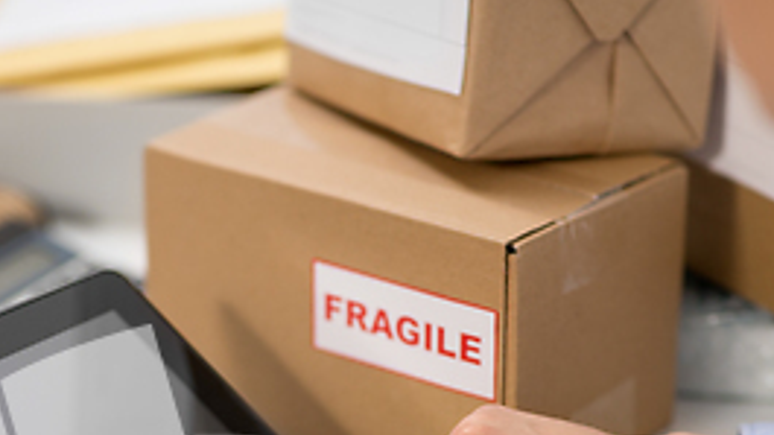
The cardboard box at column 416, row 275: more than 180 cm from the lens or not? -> nope
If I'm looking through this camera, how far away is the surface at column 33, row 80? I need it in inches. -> 45.0 in
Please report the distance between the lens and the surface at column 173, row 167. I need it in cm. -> 91.3 cm
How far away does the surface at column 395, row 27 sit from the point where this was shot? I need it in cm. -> 88.5 cm
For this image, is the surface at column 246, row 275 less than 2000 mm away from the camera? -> yep
